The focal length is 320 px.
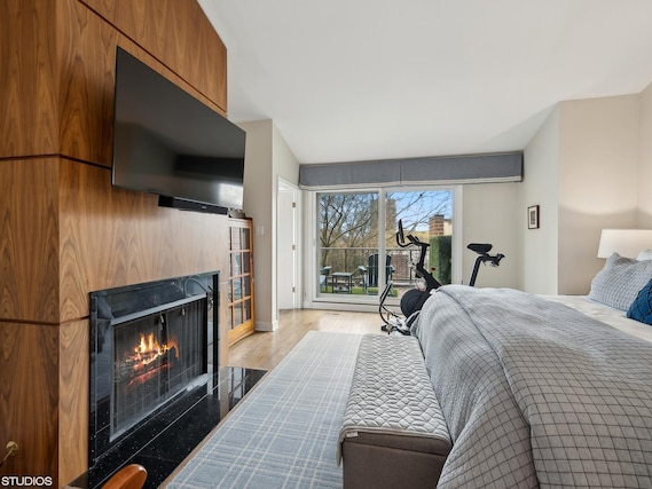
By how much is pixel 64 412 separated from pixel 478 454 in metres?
1.57

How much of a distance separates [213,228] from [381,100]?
219cm

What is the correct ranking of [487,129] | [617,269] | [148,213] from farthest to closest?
1. [487,129]
2. [617,269]
3. [148,213]

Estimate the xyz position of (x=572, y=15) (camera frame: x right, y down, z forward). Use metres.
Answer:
(1.79, -1.67, 2.29)

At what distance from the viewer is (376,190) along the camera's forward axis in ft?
15.6

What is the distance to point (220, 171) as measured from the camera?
215 cm

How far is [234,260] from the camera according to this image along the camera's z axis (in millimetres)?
3348

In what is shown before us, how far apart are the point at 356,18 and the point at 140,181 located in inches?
79.6

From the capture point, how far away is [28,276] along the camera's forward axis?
133 centimetres

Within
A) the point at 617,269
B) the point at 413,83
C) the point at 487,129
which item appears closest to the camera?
the point at 617,269

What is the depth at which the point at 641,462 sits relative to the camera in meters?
0.71

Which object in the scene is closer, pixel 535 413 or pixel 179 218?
pixel 535 413

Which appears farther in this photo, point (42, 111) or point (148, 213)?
point (148, 213)

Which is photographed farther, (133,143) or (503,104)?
(503,104)

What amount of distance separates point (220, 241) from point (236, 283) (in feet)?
3.51

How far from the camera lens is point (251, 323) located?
366 centimetres

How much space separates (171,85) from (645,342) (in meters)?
2.36

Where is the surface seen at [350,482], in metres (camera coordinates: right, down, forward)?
(0.09, 0.85, 1.13)

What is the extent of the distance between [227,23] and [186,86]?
2.60 ft

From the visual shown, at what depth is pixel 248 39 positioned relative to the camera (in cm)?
265

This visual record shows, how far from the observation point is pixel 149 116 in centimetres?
155

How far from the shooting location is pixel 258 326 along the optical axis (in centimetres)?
372

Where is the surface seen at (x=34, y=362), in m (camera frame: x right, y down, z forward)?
(-1.22, 0.49, 1.33)
